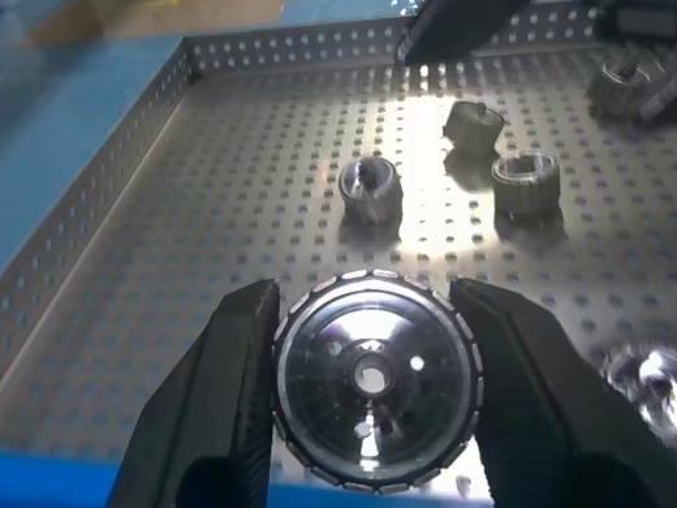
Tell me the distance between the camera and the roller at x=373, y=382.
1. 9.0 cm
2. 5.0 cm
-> 1
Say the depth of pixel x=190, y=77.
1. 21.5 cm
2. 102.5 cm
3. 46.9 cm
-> 3
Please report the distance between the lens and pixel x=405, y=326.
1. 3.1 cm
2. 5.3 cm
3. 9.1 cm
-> 3
